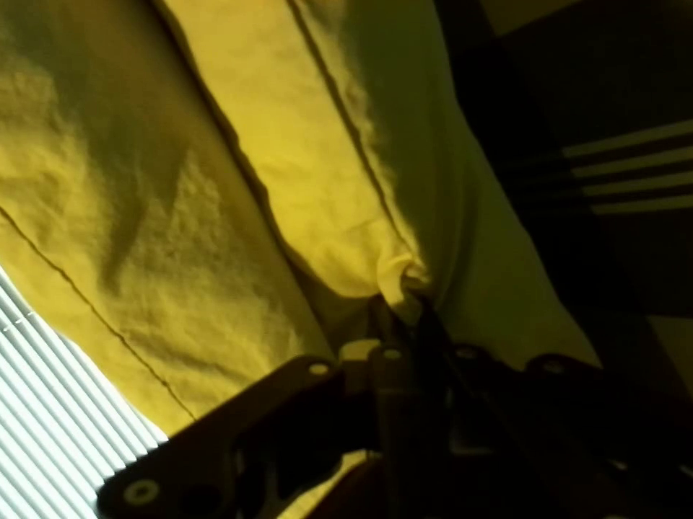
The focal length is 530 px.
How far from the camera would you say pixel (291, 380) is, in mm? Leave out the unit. 115
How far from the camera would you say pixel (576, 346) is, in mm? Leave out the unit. 166
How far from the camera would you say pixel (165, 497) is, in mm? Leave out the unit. 82
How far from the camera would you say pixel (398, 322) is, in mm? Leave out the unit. 149
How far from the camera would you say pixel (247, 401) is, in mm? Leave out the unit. 107
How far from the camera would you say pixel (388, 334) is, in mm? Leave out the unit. 146
